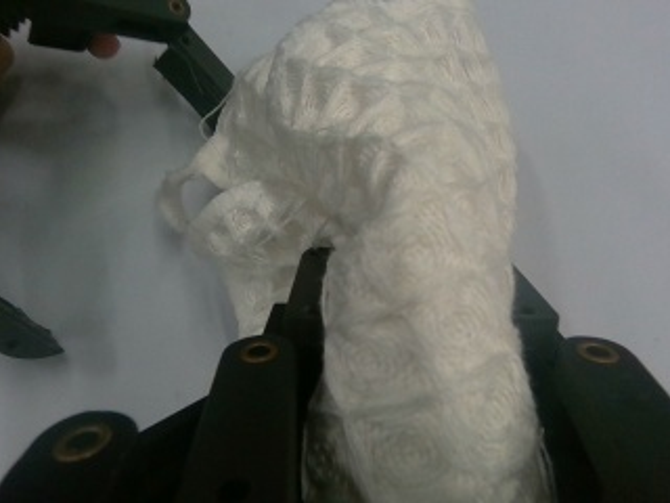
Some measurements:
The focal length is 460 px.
distance from camera to the spot at pixel (306,187)?
9.7 cm.
How far does the spot at pixel (306,187) sit from the spot at pixel (179,300)?
7.7 cm.
Estimate, in the real 3D scene, the distance from the spot at pixel (637,399) to the spot at pixel (185,279).
13.3 cm.
What depth does the camera see the spot at pixel (637,399) at?
5.9 cm.
